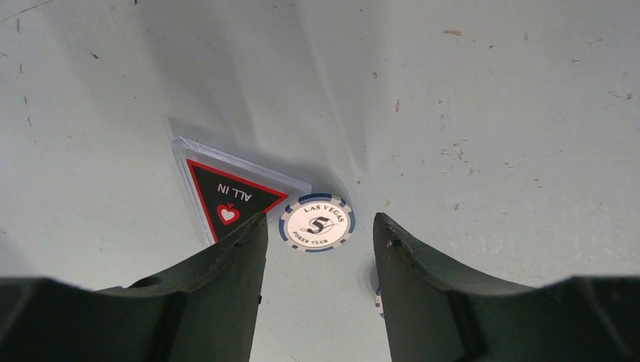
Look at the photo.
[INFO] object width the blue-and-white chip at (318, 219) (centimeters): 4.0
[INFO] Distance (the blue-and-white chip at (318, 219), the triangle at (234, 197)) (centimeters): 4.4
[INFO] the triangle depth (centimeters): 16.5
